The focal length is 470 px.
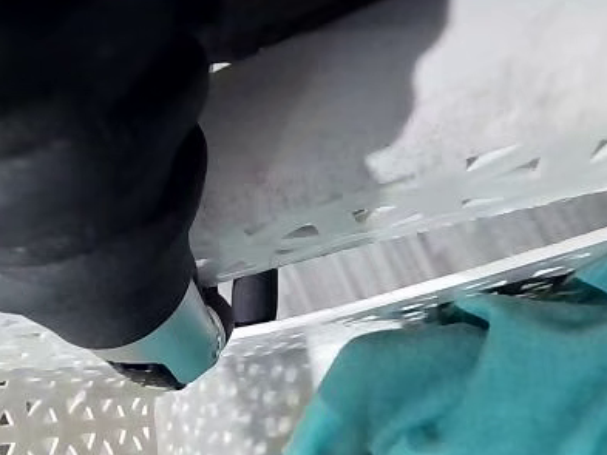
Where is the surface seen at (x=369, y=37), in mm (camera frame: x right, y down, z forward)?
(10, -28, 73)

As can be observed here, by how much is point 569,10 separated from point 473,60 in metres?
0.013

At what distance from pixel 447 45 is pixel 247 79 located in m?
0.029

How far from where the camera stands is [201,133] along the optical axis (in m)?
0.068

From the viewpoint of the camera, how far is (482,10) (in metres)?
0.071

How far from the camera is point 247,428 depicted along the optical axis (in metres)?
0.259

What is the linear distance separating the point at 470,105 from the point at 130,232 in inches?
2.13

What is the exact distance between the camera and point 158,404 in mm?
288

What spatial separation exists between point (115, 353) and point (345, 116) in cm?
5.5

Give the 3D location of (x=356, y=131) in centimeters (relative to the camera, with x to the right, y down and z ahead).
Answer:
(0.8, -1.5, 7.6)

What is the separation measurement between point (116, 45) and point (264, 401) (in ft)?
0.794

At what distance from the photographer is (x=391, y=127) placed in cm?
7.6

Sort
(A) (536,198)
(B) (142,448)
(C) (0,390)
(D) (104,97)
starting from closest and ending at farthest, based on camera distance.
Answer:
(D) (104,97) < (A) (536,198) < (C) (0,390) < (B) (142,448)

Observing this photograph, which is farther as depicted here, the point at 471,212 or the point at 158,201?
the point at 471,212

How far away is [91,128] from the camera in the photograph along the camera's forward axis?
0.049m

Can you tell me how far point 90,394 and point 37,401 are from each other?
3.6 centimetres

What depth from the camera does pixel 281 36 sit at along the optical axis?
75mm

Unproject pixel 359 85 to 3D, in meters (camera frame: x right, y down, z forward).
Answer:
(0.008, -0.021, 0.074)

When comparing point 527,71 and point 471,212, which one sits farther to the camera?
point 471,212

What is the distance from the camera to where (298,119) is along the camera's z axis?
7.4 centimetres

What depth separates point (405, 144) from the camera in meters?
0.077

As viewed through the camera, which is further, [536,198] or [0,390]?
[0,390]

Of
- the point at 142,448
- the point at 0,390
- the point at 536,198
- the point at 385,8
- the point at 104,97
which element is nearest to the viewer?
the point at 104,97
